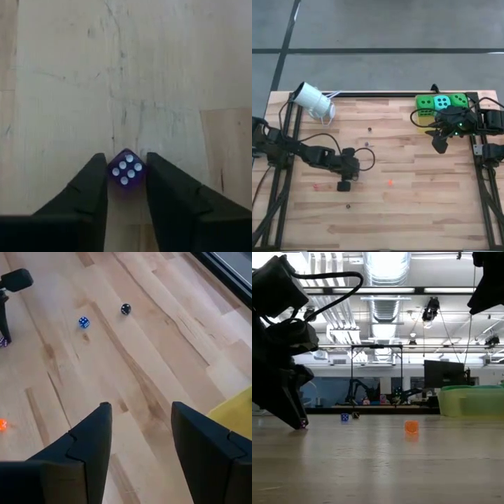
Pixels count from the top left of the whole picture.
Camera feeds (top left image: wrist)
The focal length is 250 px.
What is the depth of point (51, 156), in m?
0.112
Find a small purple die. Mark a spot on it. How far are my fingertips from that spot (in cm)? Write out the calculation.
Where the fingertips would meet: at (128, 162), depth ≈ 11.0 cm
Small purple die: at (125, 170), depth ≈ 10.1 cm
Forward = object depth - fingertip depth = 10.1 - 11.0 = -0.9 cm
Right of the fingertips ≈ -0.2 cm
Down from the fingertips ≈ 0.2 cm
Total distance = √(forward² + right² + down²) = √((-0.9)² + (-0.2)² + 0.2²) = 0.9 cm
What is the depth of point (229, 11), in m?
0.130
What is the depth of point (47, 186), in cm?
10.8
